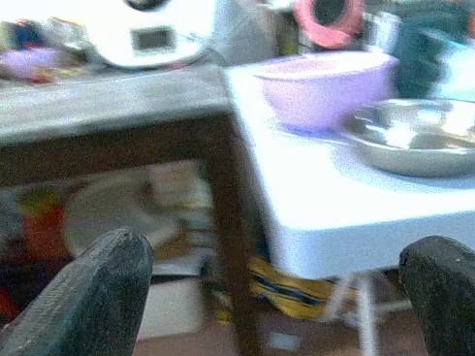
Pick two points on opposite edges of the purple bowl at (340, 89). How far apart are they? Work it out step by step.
Actual span: about 12.0 cm
Endpoints: (267, 98), (391, 83)
Span in pixels = sqrt((391 - 267)^2 + (98 - 83)^2) = 125 px
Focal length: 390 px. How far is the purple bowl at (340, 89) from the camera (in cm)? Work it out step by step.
Depth = focal length * actual span / span in pixels = 390 * 12.0 / 125 = 37.4 cm
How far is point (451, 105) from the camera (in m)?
0.348
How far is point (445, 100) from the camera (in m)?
0.353
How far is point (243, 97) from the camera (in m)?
0.587
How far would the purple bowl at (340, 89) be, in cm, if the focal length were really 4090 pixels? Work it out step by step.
Depth = focal length * actual span / span in pixels = 4090 * 12.0 / 125 = 392.6 cm
